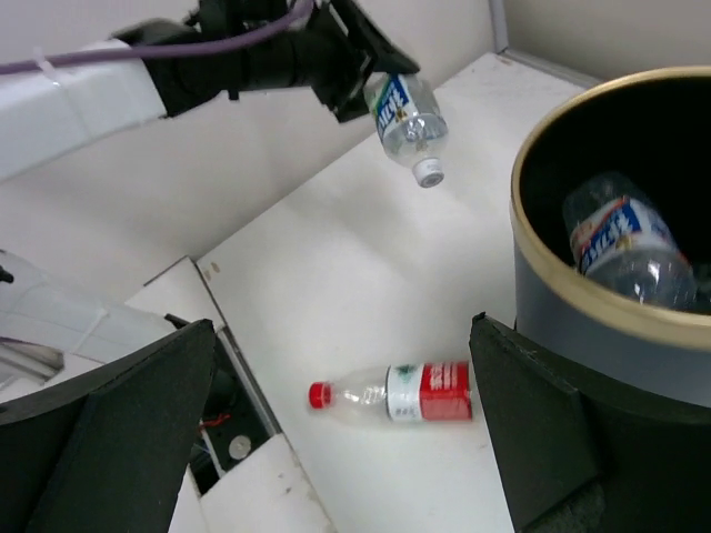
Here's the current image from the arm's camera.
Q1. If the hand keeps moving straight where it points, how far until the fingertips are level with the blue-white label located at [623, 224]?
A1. 149 mm.

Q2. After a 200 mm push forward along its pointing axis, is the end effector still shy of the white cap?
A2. Yes.

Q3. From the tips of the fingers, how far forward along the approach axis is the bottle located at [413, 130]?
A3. 321 mm.

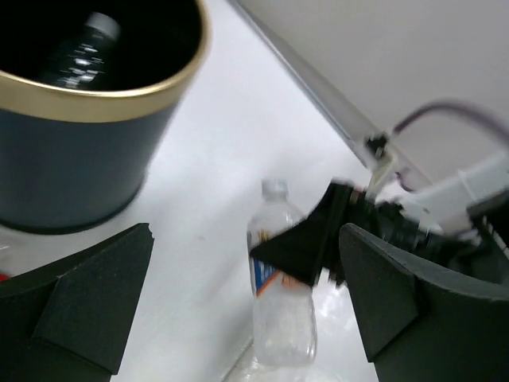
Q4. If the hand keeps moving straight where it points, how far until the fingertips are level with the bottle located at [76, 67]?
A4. 231 mm.

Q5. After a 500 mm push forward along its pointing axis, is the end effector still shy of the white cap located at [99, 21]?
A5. No.

